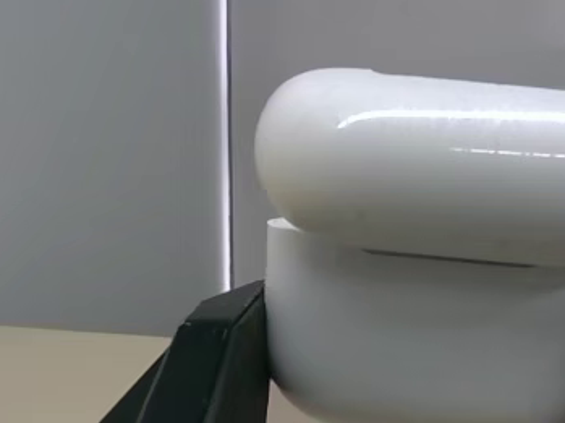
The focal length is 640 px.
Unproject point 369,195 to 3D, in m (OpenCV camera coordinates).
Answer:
(0.010, -0.002, 0.072)

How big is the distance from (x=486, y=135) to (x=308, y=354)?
1.54 inches

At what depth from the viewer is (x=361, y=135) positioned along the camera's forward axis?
7.2 centimetres

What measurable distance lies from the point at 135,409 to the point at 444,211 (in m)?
0.040

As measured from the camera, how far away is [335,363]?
0.288 feet

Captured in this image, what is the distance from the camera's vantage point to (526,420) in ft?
0.274

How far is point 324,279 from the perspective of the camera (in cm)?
8.6

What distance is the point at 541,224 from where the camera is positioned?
69 millimetres

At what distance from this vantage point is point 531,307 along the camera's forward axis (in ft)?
0.263

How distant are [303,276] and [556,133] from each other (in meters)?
0.037

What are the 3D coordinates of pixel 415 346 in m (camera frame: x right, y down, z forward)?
(0.018, 0.018, 0.085)

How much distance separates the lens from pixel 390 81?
0.076m

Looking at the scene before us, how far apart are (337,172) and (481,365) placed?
0.034m

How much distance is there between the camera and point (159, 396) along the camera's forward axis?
6.9cm

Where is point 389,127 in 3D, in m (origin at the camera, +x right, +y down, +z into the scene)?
(0.012, -0.009, 0.072)

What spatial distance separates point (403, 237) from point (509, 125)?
0.018 metres

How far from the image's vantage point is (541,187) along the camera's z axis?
0.222 feet
